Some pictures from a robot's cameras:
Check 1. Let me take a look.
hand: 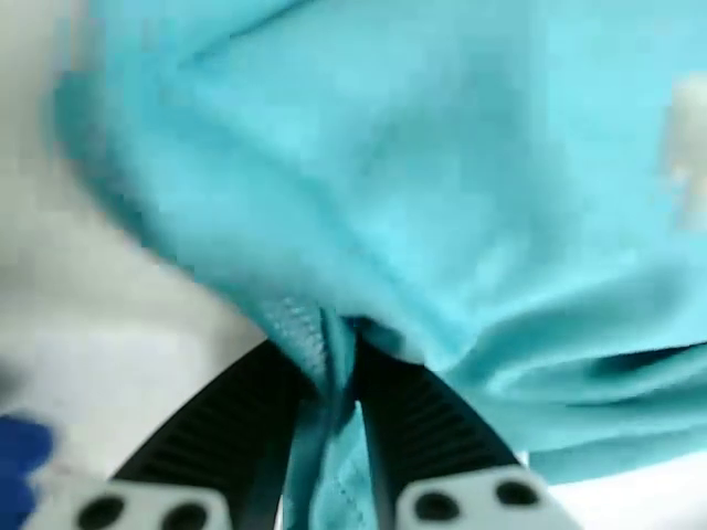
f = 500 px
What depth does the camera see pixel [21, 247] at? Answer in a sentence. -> The z-distance from the camera to pixel [21, 247] is 9.8 cm.
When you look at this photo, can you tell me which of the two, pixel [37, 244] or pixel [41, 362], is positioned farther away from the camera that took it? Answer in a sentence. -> Looking at pixel [37, 244] and pixel [41, 362], the one further back is pixel [41, 362].
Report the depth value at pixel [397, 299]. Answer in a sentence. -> Measured from the camera, pixel [397, 299] is 11.7 cm away.
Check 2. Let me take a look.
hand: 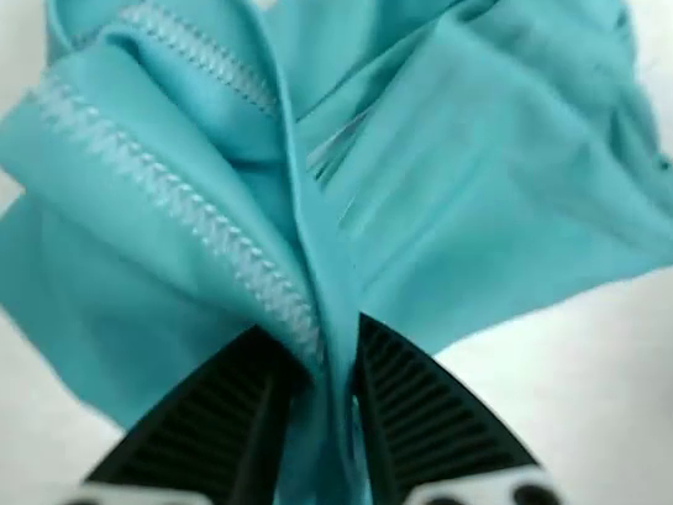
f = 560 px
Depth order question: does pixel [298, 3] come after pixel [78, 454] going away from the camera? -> No
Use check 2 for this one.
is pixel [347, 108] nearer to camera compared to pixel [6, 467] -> Yes
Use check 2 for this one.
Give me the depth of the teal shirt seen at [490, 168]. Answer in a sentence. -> The teal shirt seen at [490, 168] sits 16.3 cm from the camera.
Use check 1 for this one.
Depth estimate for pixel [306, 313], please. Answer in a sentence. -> Pixel [306, 313] is at a depth of 11.5 cm.
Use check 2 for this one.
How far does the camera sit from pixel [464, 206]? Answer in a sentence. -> Measured from the camera, pixel [464, 206] is 16.8 cm away.
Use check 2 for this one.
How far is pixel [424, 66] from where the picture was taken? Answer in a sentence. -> The estimated depth of pixel [424, 66] from the camera is 15.1 cm.
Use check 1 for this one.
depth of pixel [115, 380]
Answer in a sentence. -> From the lens, pixel [115, 380] is about 12.5 cm away.
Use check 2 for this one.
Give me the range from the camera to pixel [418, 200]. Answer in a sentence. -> Pixel [418, 200] is at a depth of 16.5 cm.
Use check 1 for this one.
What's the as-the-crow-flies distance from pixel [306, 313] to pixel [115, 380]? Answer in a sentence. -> Taking depth into account, pixel [306, 313] and pixel [115, 380] are 5.3 cm apart.
